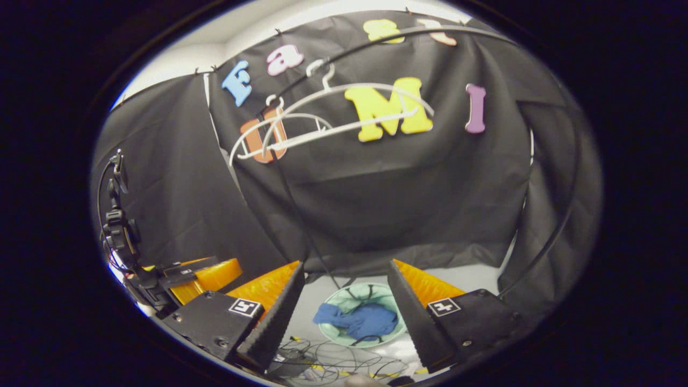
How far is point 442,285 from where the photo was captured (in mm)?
92

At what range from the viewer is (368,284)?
2.136ft

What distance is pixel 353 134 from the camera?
73.0 cm

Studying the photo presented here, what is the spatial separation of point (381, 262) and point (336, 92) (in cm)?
111.7

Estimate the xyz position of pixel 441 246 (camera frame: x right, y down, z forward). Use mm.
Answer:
(620, 356, 955)

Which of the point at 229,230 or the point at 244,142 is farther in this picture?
the point at 229,230

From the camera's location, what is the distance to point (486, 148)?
24.55 inches

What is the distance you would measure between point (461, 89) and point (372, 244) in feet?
3.61

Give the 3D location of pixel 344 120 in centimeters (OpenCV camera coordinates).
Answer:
(-0.3, -39.5, 70.4)

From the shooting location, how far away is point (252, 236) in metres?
0.98

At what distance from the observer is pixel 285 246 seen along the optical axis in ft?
3.44

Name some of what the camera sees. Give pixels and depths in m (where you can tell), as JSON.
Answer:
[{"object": "black rail", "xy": [371, 43]}, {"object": "grey floor", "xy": [473, 276], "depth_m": 0.728}]

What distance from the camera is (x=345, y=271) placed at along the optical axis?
1.11 metres

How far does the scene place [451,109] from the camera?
0.58 meters

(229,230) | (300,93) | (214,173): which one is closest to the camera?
(300,93)

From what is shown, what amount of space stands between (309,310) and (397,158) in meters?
1.20

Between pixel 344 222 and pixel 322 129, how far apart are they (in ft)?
1.85
